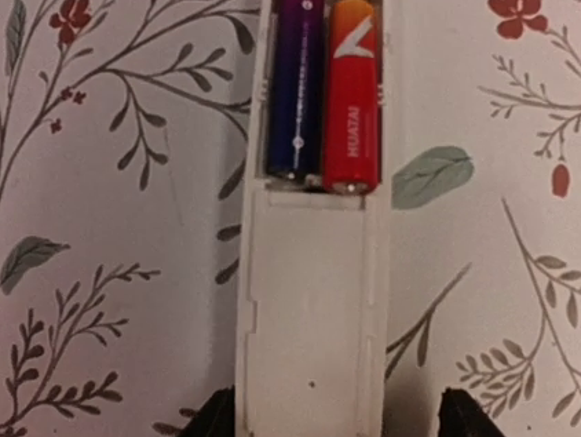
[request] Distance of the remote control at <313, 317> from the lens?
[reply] About 8.7 cm.
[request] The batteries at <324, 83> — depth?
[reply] About 9.2 cm.
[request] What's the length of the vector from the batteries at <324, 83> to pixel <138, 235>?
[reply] About 6.0 cm.
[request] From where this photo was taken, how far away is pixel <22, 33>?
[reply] About 12.5 cm.
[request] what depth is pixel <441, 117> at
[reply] About 11.1 cm.
